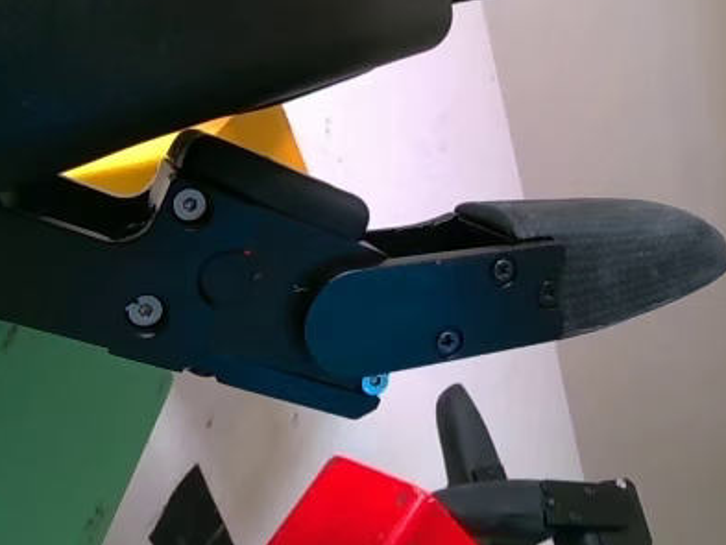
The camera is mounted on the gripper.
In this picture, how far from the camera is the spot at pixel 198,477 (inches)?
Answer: 9.6
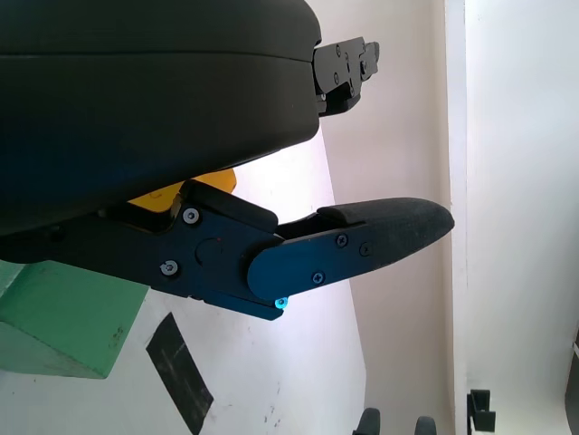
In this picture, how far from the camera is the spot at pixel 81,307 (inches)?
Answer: 4.0
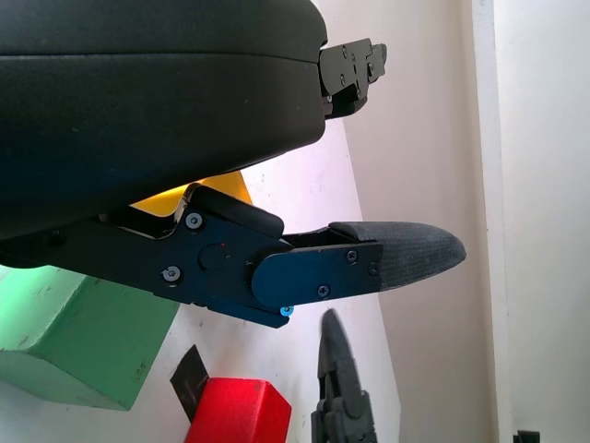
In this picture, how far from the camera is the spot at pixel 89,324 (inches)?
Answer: 4.4
